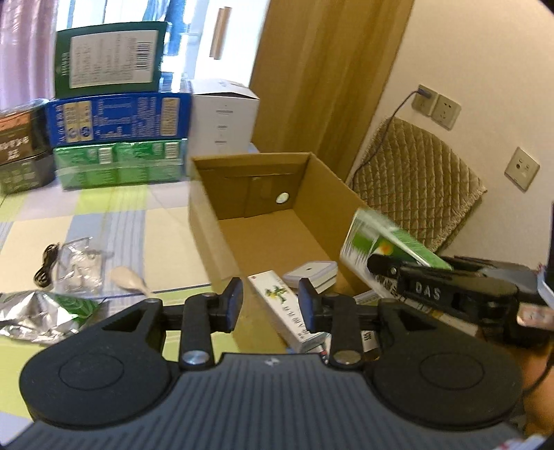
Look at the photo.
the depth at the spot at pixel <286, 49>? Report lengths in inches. That's 22.6 inches.
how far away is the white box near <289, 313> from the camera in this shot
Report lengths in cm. The depth is 28.6 centimeters.
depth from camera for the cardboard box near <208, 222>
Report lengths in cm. Estimated at 29.0 centimeters.
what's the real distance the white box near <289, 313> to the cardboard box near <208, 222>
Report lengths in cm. Just about 14.2 centimeters.
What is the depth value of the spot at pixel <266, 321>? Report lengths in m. Looks like 0.186 meters.
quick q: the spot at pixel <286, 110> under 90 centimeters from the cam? yes
